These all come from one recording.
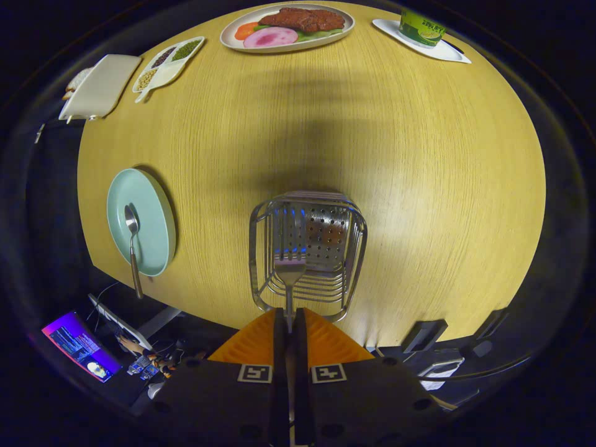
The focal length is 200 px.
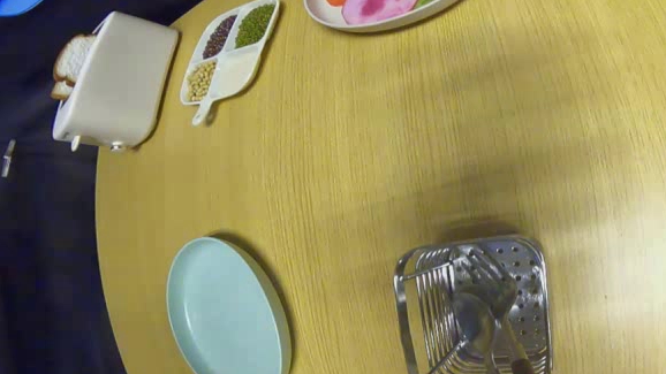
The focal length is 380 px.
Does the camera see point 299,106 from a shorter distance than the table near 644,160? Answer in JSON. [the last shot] {"value": false}
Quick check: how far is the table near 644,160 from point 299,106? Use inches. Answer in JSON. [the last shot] {"value_in": 12.8}
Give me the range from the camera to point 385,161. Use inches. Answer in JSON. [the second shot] {"value_in": 12.7}
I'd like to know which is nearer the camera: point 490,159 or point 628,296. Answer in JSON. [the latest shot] {"value": "point 628,296"}
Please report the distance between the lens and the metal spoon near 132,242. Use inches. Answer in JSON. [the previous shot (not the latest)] {"value_in": 11.5}
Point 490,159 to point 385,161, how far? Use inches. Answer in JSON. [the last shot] {"value_in": 3.5}
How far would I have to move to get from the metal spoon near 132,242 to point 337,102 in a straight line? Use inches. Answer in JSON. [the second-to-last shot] {"value_in": 16.7}
